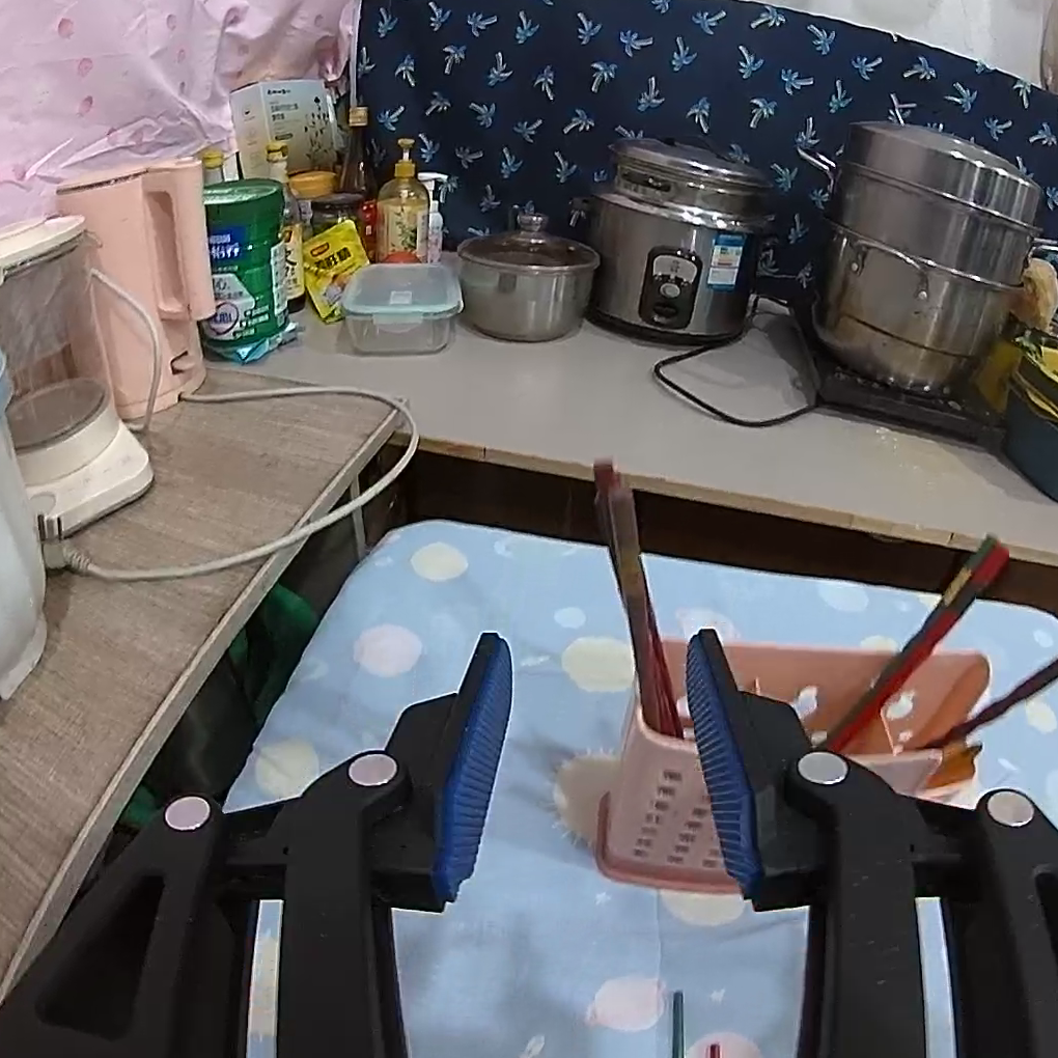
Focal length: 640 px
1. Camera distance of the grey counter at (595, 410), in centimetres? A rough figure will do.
70 centimetres
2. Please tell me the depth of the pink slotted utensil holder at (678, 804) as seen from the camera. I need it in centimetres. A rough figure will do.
26 centimetres
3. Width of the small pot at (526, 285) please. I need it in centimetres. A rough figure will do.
18 centimetres
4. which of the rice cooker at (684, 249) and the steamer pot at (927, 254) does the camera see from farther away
the rice cooker
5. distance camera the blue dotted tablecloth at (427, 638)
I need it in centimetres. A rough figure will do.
45 centimetres
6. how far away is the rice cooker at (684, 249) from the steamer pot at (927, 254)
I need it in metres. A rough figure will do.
0.31 metres
